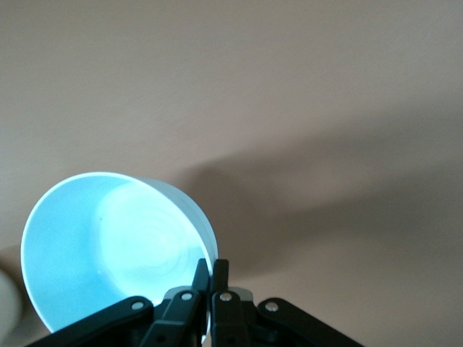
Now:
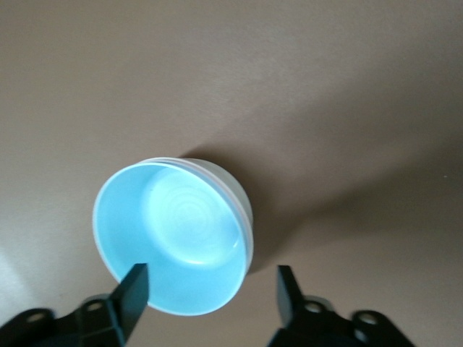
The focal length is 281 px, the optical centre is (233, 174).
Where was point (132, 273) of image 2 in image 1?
on the gripper
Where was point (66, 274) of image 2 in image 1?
out of view
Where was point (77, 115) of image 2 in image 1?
out of view
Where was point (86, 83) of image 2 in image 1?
out of view
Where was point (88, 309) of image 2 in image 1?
on the gripper
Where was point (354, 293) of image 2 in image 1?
out of view
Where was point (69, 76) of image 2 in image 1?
out of view
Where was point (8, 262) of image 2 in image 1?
out of view
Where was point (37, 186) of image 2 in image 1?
out of view
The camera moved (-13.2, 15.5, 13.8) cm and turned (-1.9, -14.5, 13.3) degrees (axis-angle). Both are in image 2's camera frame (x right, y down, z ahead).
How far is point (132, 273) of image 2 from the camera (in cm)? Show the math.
In image 1: it moves with the camera, so can't triangulate
Estimated depth ~ 13.9 cm
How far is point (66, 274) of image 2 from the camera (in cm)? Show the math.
In image 1: out of view, so can't triangulate
Estimated depth ~ 33.4 cm
